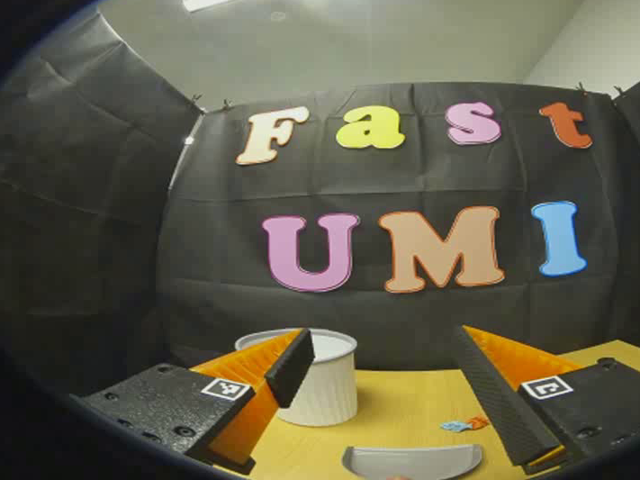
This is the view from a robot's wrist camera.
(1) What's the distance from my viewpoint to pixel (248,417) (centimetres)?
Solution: ~8 centimetres
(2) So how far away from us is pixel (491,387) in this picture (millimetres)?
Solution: ~82 millimetres
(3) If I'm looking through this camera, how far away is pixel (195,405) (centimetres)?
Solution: ~7 centimetres
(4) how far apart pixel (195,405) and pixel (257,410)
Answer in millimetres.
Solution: ~27 millimetres
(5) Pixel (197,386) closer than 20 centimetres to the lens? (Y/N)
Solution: Y
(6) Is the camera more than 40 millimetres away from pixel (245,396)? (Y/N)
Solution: Y
